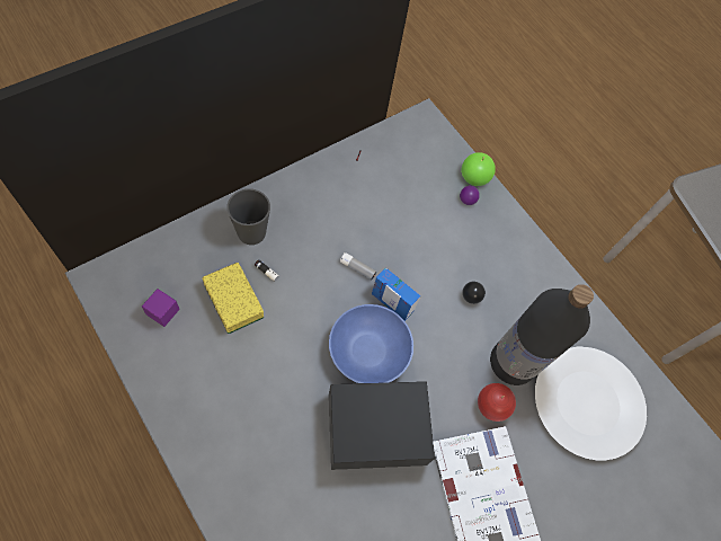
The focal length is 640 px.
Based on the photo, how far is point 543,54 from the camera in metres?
2.581

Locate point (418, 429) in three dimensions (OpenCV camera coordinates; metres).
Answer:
(0.094, 0.257, 1.026)

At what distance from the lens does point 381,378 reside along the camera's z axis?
1110 millimetres

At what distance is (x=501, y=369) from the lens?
3.672 ft

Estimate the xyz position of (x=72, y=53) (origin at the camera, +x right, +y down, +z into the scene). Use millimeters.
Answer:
(-1064, -801, 2351)

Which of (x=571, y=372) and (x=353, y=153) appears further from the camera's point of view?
(x=353, y=153)

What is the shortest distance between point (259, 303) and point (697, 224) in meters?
1.261

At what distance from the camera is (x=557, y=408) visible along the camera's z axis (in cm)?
113.0

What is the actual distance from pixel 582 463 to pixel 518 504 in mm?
142

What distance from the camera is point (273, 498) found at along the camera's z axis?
3.361ft

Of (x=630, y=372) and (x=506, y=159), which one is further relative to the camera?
(x=506, y=159)

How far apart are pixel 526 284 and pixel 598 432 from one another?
299 mm

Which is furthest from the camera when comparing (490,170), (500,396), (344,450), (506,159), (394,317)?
(506,159)

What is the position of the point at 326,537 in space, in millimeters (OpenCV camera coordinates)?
(-54, 422, 1007)

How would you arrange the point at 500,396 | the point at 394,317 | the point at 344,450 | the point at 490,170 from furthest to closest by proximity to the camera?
1. the point at 490,170
2. the point at 394,317
3. the point at 500,396
4. the point at 344,450

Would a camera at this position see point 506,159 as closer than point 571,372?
No

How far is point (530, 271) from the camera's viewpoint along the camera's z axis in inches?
49.31

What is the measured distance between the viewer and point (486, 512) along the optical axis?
1.038 meters

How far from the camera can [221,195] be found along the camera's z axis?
1507mm

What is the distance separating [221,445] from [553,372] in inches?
23.55

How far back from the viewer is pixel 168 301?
3.636 ft

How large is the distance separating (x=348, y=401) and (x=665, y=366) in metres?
1.412

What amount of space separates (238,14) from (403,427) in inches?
29.37
